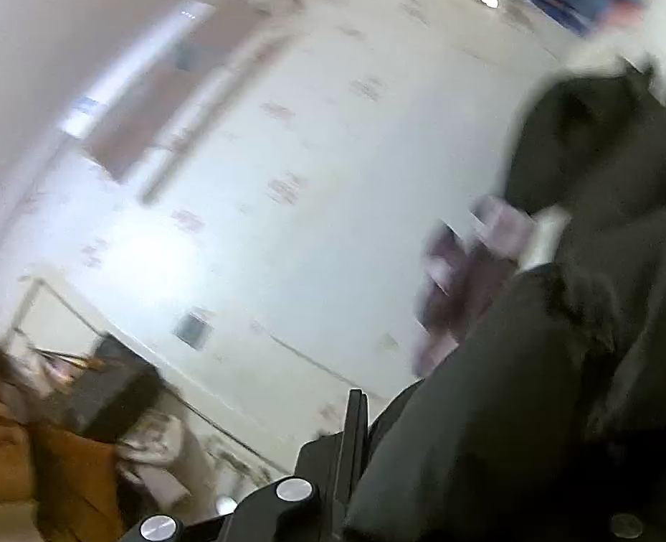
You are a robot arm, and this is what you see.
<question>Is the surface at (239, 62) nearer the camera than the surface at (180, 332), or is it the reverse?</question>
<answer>the surface at (180, 332)</answer>
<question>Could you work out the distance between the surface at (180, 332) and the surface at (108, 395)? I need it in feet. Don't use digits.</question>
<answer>one foot</answer>
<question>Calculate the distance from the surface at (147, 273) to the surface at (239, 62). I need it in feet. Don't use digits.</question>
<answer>three feet</answer>
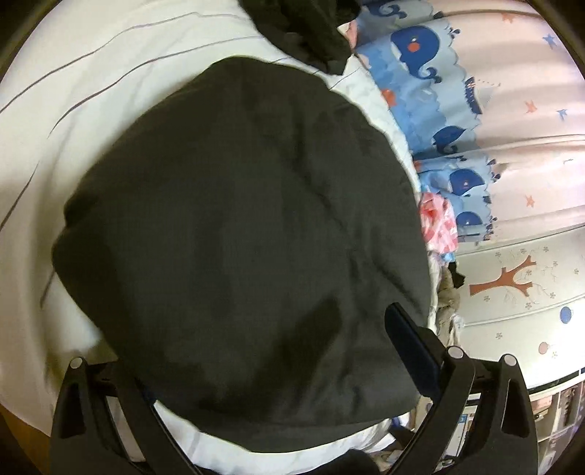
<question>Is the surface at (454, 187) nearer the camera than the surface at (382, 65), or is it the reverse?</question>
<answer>the surface at (382, 65)</answer>
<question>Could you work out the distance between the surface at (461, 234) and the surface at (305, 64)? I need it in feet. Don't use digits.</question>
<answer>five feet</answer>
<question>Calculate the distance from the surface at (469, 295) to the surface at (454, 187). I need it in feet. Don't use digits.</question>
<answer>three feet</answer>
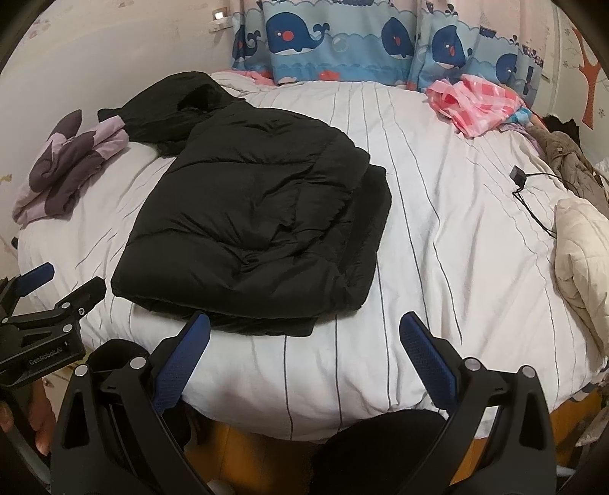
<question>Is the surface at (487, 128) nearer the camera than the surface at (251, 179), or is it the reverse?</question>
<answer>the surface at (251, 179)</answer>
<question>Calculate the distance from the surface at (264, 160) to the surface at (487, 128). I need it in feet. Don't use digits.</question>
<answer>three feet</answer>
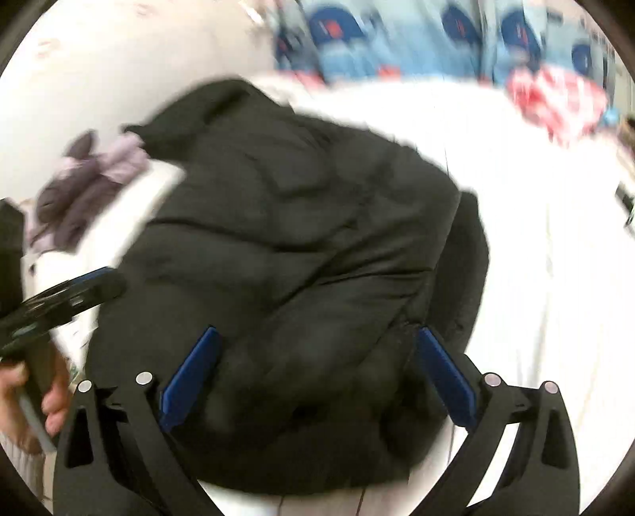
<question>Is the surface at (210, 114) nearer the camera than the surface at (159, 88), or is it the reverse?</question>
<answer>the surface at (210, 114)</answer>
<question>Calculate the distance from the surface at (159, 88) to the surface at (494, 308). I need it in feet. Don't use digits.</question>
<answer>four feet</answer>
